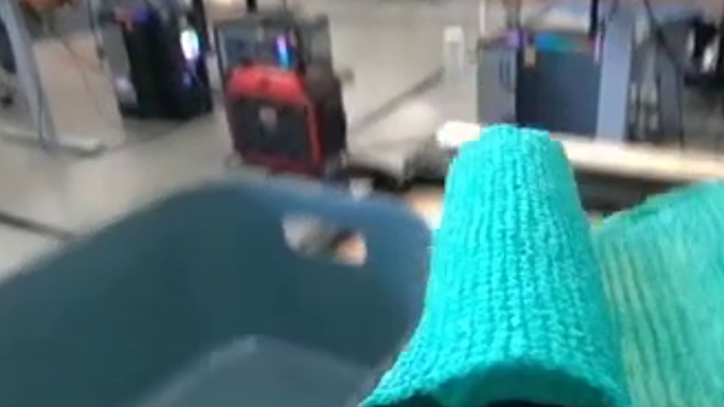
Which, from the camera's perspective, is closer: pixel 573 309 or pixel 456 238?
pixel 573 309

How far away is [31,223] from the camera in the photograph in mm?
2560

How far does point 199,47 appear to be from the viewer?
3.505 metres

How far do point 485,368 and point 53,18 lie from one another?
3.760m

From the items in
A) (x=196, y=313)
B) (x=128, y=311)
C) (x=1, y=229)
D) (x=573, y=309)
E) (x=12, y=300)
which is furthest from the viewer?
(x=1, y=229)

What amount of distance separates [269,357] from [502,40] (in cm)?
214.3

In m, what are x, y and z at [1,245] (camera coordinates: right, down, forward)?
(-1.233, 0.146, 2.452)

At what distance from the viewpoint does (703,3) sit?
1847 millimetres

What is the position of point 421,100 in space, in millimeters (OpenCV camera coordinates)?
(293, -501, 3547)

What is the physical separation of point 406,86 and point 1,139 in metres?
1.995

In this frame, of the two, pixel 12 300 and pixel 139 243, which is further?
pixel 139 243

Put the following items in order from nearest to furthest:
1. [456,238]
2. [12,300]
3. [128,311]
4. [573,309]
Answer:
[573,309] → [456,238] → [12,300] → [128,311]

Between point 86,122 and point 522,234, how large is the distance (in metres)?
3.700

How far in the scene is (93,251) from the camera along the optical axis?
0.399 meters

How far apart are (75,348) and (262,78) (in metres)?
2.405

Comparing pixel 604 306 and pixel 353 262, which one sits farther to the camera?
pixel 353 262

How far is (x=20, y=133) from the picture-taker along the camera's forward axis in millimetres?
3440

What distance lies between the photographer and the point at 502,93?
2.498 m

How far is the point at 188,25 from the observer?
11.535 feet

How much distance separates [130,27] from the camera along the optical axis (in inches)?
135.01

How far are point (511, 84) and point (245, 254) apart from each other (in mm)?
2130

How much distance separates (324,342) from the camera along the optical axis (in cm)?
45.8

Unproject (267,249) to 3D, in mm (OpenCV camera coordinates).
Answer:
(-60, 30, 457)
